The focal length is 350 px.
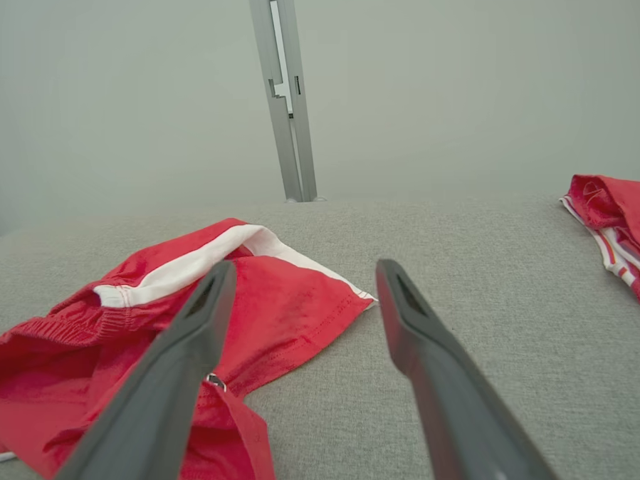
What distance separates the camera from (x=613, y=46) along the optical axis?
0.605 metres

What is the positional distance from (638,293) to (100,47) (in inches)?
37.12

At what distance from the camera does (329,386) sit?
0.738 ft

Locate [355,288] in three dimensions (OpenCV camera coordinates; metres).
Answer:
(0.029, 0.039, 0.283)

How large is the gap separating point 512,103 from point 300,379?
0.668 m

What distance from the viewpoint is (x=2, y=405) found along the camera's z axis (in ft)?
0.672

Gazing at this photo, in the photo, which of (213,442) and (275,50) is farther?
(275,50)

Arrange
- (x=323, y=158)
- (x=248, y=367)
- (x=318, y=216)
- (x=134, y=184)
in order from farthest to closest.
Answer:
(x=134, y=184) → (x=323, y=158) → (x=318, y=216) → (x=248, y=367)

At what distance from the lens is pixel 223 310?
0.303 ft

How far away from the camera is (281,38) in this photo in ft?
2.189

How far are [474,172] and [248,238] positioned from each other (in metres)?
0.597

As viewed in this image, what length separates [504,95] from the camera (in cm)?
66.4

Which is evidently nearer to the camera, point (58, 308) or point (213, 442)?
point (213, 442)

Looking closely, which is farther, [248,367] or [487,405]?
[248,367]

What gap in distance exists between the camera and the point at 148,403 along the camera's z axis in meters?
0.061

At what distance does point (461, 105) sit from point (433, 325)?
0.702 metres

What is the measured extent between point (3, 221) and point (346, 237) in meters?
1.180

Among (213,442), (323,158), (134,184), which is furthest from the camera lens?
(134,184)

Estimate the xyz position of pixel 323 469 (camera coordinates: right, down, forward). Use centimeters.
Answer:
(0.2, 12.3, 18.6)

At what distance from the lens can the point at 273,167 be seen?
79.8 centimetres

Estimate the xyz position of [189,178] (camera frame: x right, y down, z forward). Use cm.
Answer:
(-31.8, -15.2, 84.1)

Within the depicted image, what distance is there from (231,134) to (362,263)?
563 millimetres

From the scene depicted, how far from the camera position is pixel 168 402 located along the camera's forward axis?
6.3cm
